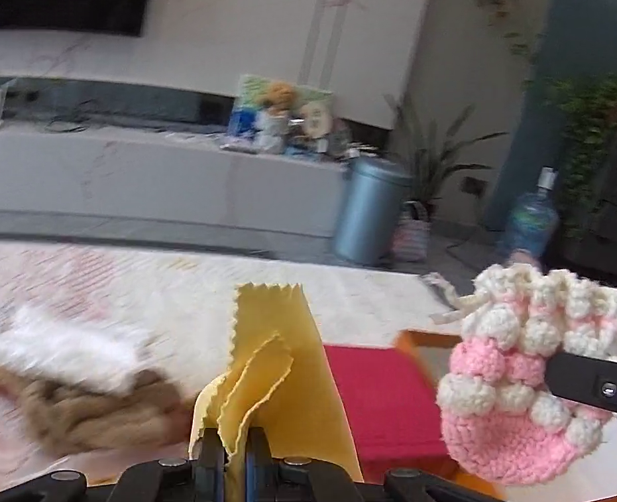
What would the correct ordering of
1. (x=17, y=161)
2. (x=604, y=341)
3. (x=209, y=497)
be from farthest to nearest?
1. (x=17, y=161)
2. (x=604, y=341)
3. (x=209, y=497)

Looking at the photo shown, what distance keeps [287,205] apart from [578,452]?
6.083ft

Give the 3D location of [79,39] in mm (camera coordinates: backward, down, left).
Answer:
(-1659, -858, 846)

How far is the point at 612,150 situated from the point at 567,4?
0.847 meters

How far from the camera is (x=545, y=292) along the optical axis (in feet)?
0.574

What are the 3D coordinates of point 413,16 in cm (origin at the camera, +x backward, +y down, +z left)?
(-206.9, -108.2, -50.5)

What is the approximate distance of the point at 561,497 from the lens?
1.444 feet

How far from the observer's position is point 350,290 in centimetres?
75.6

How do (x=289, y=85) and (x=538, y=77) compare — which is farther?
(x=538, y=77)

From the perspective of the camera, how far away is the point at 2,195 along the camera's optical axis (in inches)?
61.74

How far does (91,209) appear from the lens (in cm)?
172.3

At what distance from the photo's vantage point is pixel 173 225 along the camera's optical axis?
1.844m

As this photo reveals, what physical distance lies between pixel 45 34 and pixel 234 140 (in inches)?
35.08

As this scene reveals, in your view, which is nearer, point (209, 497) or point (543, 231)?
point (209, 497)

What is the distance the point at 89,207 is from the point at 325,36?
3.943ft

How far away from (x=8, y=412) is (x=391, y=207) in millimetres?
1685

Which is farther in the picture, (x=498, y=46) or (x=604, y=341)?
(x=498, y=46)

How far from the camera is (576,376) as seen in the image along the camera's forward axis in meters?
0.164

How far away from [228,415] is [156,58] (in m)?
1.955

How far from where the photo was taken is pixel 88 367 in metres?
0.319

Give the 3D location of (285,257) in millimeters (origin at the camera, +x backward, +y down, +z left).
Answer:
(-1836, 24, 85)

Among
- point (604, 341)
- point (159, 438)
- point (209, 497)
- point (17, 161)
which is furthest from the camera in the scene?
point (17, 161)

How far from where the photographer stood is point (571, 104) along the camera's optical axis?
2.381m
